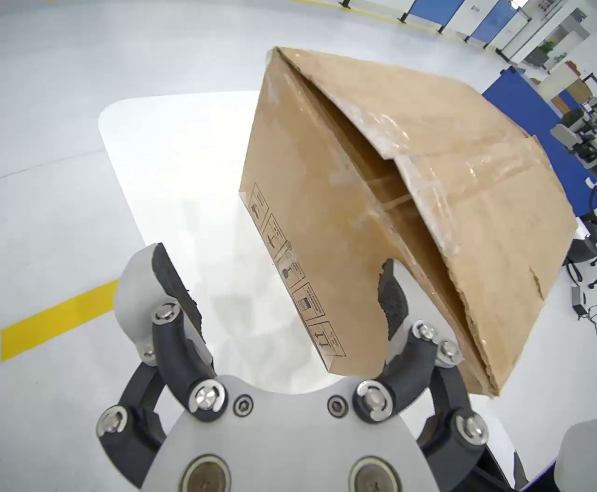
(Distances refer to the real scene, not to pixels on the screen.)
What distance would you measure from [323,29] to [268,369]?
308.7 cm

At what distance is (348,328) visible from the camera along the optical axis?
7.07 inches

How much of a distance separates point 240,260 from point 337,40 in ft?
9.538

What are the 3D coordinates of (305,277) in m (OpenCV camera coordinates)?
(0.015, 0.025, 0.207)

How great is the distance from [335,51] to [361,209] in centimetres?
268.4

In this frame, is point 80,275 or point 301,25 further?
point 301,25

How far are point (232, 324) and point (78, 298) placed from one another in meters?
0.831

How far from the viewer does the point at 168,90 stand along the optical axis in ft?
3.885

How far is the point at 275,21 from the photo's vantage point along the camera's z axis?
1892 millimetres

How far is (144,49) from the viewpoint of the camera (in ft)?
4.100

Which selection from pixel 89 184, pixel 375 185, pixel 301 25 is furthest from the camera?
pixel 301 25

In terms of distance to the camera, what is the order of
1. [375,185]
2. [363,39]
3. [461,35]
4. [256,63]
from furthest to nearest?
[461,35], [363,39], [256,63], [375,185]

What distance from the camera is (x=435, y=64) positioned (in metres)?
2.891

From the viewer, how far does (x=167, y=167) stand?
264 mm

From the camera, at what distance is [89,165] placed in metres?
0.897

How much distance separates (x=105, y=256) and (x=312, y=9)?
3206 millimetres

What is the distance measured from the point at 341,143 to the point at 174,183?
21.1cm

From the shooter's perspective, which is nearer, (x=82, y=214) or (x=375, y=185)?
(x=375, y=185)

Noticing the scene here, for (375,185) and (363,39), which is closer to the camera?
(375,185)

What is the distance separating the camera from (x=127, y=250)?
827 millimetres

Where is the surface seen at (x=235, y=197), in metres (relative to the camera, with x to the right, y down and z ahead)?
(-0.068, -0.066, 0.279)

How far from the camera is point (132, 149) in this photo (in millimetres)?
256

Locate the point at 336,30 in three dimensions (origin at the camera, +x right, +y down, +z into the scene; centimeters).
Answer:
(50.6, -237.2, 225.5)
